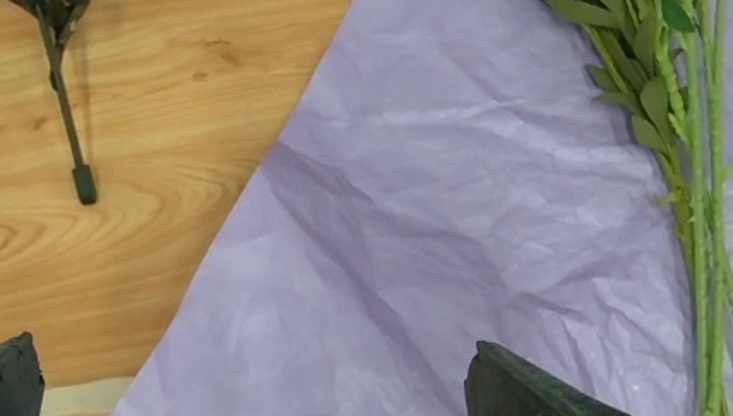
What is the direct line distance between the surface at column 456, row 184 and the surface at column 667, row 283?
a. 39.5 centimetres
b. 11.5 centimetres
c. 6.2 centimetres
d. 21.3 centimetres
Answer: b. 11.5 centimetres
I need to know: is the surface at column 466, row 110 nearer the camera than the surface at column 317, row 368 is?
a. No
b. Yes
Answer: a. No
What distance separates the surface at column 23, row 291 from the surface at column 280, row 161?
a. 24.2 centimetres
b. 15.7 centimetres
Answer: b. 15.7 centimetres
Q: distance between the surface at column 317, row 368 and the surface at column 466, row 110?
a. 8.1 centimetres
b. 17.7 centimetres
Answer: b. 17.7 centimetres
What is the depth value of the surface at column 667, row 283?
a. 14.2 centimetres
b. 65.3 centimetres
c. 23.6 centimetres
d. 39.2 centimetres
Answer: d. 39.2 centimetres
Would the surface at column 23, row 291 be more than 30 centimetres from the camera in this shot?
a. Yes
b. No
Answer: a. Yes
